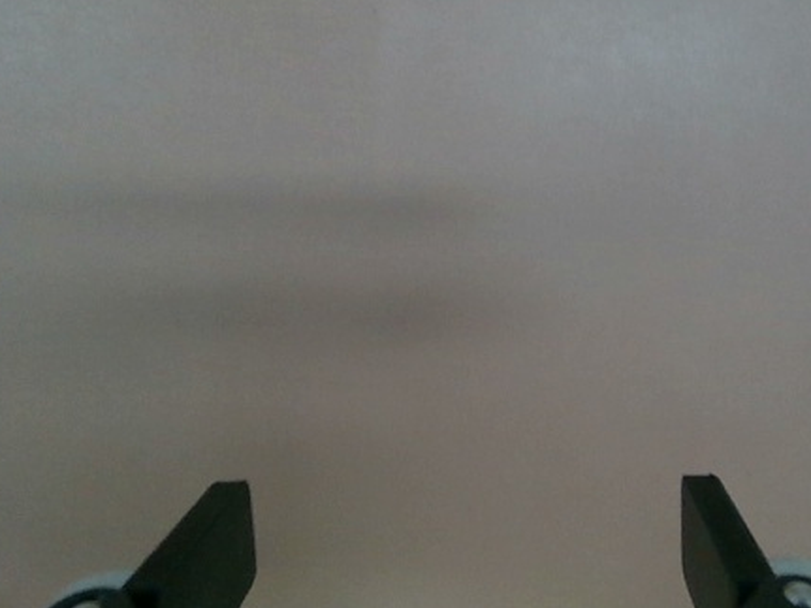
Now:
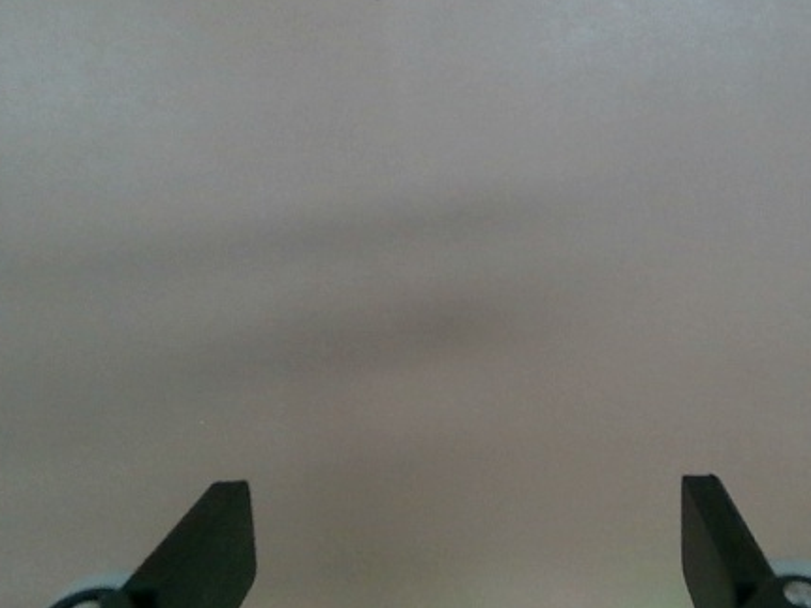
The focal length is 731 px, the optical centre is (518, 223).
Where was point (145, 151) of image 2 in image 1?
[105, 125]
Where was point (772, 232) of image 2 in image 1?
[730, 302]
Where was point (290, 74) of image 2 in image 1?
[272, 71]
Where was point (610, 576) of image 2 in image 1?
out of view
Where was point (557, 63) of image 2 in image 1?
[546, 103]
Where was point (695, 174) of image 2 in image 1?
[665, 234]
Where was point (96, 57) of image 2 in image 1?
[67, 20]
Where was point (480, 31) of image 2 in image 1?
[474, 59]
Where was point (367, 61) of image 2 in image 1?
[354, 70]
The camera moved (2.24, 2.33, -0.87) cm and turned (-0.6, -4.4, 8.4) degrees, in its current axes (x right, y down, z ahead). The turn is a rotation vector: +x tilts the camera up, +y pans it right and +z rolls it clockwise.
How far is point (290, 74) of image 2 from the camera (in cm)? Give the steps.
Match in image 1: (272, 71)
Lens distortion: small
With the camera's turn undone = (272, 71) rotated by (0.6, 4.4, -8.4) degrees = (313, 99)
Parallax in y = 99 − 74 = 25 px
Pixels from centre = 99 − 223 = -124 px
Depth = (focal length × move down − pixels from centre × move ahead) ÷ parallax = (731 × 2.33 − (-124) × (-0.87)) ÷ 25 = (1703.23 − 107.88) ÷ 25 = 1595.35 ÷ 25 = 63.8 cm
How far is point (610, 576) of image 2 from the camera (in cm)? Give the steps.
Match in image 1: out of view, so can't triangulate
Estimated depth ≈ 70.1 cm
